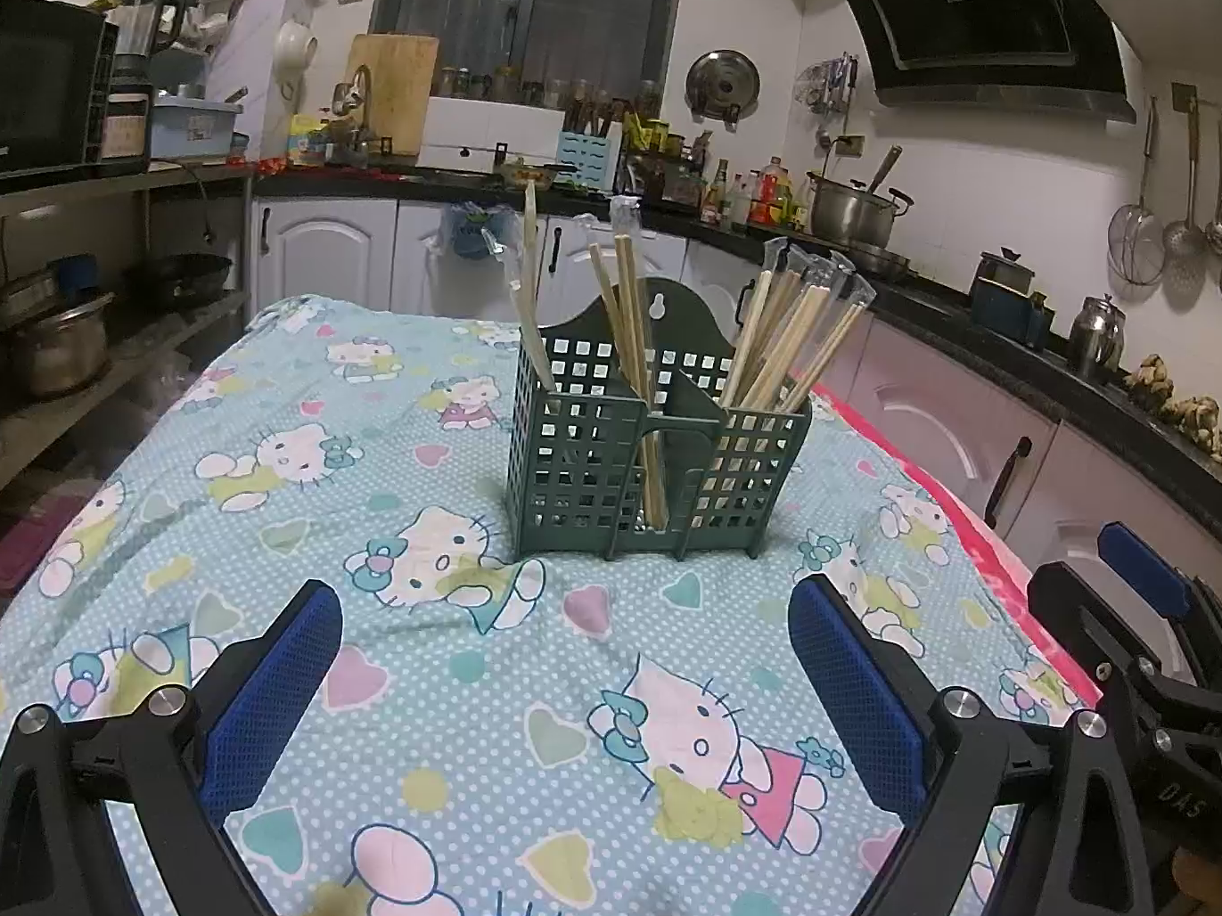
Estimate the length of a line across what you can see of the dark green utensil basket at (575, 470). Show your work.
Physical size ≈ 17.4 cm
Edges: (656, 551), (662, 279)
Size in the image = √((662 - 656)² + (551 - 279)²) = 272 px
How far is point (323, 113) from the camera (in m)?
1.527
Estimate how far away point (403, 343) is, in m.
0.622
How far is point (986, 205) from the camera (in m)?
0.959
